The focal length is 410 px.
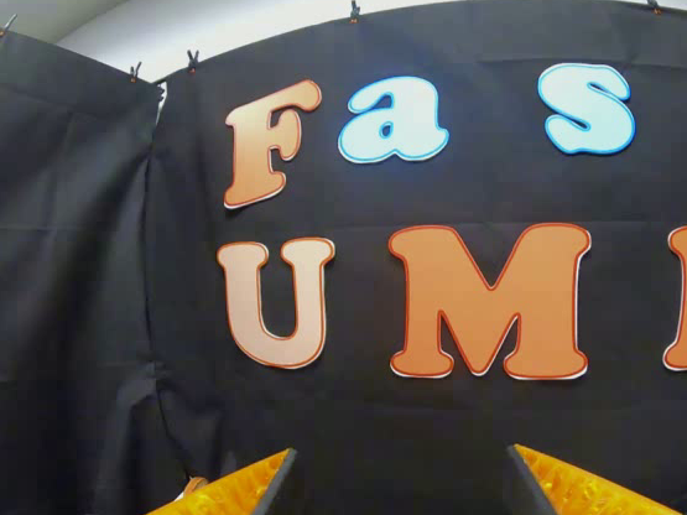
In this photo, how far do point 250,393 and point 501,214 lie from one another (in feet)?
2.236

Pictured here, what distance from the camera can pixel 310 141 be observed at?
84.4 centimetres

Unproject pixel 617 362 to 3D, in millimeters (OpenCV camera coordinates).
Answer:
(460, 199, 553)

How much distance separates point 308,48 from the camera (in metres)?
0.889

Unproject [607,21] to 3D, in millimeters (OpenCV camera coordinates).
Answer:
(535, -617, 595)

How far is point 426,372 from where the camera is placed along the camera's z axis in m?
0.688

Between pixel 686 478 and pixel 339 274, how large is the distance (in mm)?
864

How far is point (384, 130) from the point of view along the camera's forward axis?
2.575 feet

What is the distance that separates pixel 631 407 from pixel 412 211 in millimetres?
580

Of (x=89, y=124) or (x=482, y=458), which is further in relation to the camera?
(x=89, y=124)

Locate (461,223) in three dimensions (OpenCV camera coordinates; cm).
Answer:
(20.5, -7.1, 69.0)

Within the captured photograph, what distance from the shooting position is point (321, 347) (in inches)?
30.81

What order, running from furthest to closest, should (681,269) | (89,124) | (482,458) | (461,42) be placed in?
(89,124)
(461,42)
(482,458)
(681,269)

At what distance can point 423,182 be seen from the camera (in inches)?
28.64

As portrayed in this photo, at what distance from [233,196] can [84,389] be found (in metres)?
0.654

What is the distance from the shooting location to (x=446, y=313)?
0.680 meters

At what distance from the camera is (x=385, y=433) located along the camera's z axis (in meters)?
0.713

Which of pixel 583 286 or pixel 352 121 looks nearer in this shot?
pixel 583 286

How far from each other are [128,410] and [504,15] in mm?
1370

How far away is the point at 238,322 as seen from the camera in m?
0.875

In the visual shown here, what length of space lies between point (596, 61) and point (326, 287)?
2.520ft

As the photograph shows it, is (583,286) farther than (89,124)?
No

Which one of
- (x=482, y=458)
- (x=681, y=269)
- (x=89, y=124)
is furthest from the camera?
(x=89, y=124)
